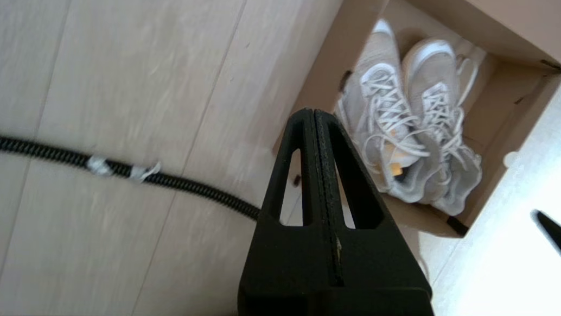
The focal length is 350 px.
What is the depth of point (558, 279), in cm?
86.0
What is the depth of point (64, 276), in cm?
56.8
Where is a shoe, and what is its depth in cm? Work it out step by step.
Position in the image: (430, 69)
Edges: (436, 39), (454, 215)
Size in the image = sqrt((454 - 436)^2 + (215 - 39)^2) = 177 px
Actual size ≈ 27.2 cm
Distance = focal length * actual size / size in the image = 350 * 27.2 / 177 = 53.8 cm
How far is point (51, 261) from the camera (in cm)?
55.6
